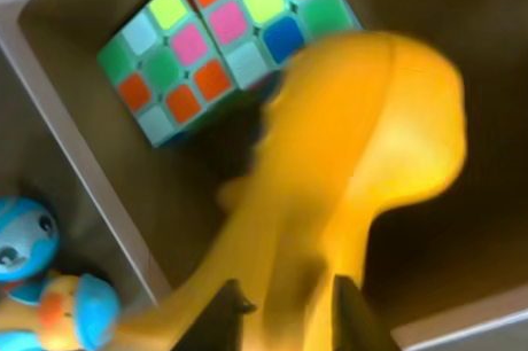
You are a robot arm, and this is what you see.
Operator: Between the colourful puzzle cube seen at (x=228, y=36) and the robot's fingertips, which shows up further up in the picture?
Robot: The colourful puzzle cube seen at (x=228, y=36).
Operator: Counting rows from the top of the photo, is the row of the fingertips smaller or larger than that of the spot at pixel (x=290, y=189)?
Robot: Larger.
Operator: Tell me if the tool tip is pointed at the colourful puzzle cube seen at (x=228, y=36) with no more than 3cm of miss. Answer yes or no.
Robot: No.
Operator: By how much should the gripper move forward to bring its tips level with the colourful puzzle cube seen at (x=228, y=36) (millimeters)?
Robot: ~101mm.
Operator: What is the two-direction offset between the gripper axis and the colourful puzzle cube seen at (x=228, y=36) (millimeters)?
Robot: 22mm to the left and 53mm up.
